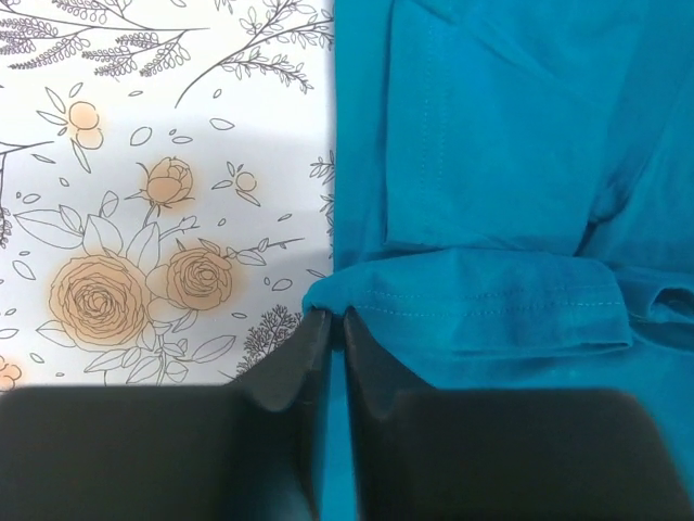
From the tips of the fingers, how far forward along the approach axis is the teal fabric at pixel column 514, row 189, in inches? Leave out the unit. 1.8
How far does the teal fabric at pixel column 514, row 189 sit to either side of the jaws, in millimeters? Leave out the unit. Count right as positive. +69
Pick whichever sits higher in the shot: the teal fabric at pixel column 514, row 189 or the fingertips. the teal fabric at pixel column 514, row 189
